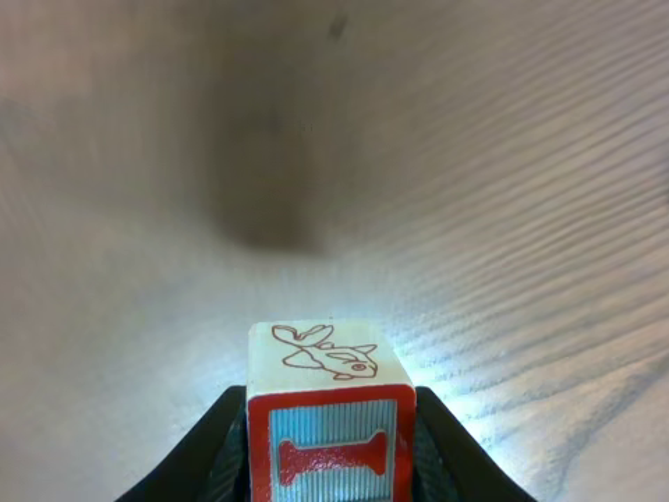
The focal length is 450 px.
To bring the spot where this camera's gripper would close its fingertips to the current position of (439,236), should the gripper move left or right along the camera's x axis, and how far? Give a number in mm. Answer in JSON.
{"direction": "right", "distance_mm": 40}

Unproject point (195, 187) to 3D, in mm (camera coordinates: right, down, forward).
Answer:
(-48, -22, 156)

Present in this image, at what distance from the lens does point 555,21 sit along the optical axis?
0.157 m

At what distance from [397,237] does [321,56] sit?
0.068 metres

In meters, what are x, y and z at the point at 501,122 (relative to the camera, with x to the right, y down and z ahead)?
(0.059, -0.045, 0.160)

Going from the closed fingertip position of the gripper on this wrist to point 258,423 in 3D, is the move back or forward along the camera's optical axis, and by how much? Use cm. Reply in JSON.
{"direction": "back", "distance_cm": 2.1}

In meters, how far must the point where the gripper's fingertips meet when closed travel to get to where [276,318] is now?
0.071

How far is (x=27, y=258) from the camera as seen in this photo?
15.5 centimetres

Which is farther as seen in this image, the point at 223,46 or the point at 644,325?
the point at 644,325

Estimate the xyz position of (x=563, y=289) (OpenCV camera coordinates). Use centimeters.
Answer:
(8.5, 1.4, 16.9)

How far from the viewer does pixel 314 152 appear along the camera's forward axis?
0.157m

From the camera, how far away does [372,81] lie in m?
0.155

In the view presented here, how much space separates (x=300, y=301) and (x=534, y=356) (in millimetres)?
91

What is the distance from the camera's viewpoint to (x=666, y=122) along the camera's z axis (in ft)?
0.537

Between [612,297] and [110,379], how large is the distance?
18.8cm

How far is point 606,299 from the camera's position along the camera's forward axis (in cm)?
17.0

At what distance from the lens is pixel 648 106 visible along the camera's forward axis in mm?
163

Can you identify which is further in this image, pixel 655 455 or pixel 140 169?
pixel 655 455

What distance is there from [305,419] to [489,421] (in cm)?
12.4

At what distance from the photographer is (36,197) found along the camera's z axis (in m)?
0.153

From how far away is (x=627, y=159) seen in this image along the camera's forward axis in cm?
16.4

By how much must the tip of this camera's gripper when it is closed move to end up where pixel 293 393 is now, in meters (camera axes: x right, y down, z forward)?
(-0.004, -0.010, -0.021)

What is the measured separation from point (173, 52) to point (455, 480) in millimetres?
150

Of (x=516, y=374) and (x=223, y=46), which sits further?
(x=516, y=374)

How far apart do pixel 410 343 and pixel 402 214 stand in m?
0.048
